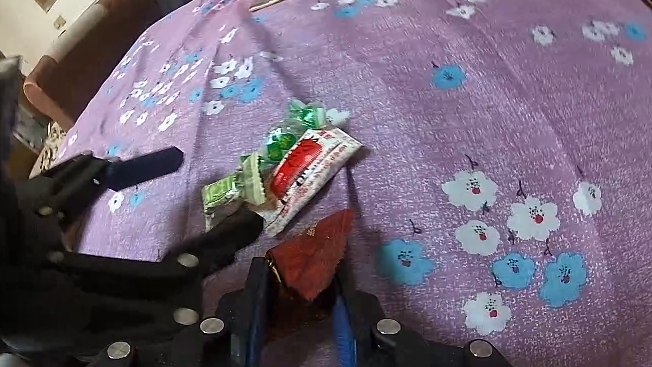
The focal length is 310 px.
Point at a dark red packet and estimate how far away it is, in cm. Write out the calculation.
Location: (314, 255)
Endpoints: (280, 281), (348, 240)
Size in the image = √((348 - 280)² + (281 - 240)²) = 79 px
Actual size ≈ 3.0 cm
Depth = focal length × actual size / size in the image = 310 × 3.0 / 79 = 11.8 cm
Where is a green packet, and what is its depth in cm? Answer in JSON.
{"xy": [225, 193], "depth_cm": 18.6}
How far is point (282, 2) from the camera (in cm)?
34.8
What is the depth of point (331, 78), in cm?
22.2
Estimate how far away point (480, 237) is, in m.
0.120
